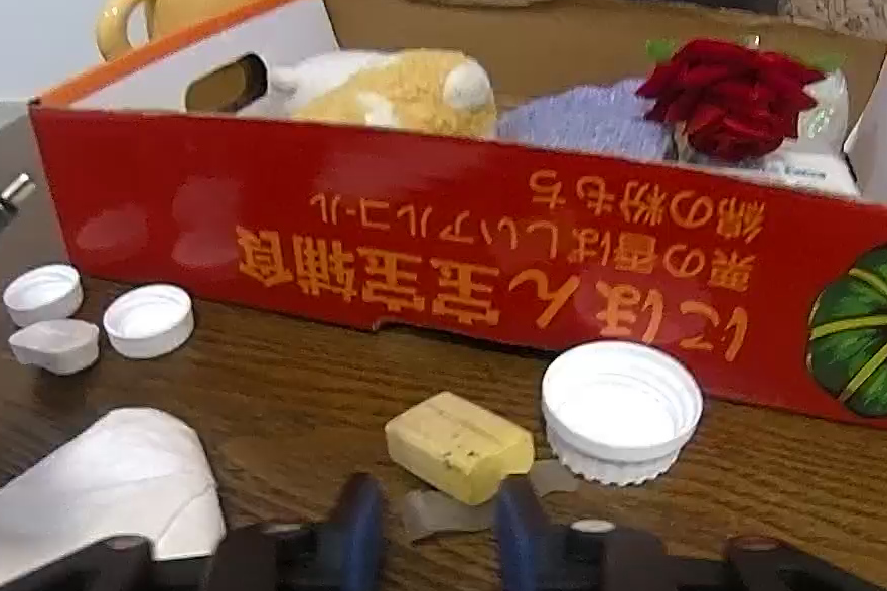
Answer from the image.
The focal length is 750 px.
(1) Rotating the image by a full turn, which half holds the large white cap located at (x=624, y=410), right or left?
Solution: right
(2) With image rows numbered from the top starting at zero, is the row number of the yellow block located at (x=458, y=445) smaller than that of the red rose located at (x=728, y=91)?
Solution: no
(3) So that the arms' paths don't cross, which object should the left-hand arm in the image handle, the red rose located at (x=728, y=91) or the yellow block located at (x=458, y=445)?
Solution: the yellow block
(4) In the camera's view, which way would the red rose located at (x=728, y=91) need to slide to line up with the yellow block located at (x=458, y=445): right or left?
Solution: left
